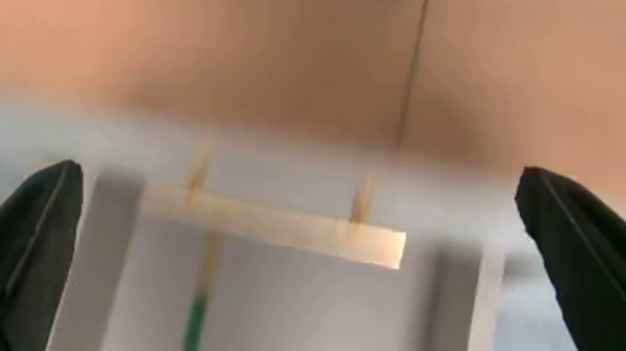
need distance point (366, 348) to the wooden chopstick @ (199, 312)
No need to be exact. Spell it out.
Six inches.
need distance point (229, 197) to point (140, 302)
No need to be exact. Spell it out.
Twelve inches.
need distance point (513, 13) to point (275, 201)
No need to be exact. Spell it out.
Five inches.
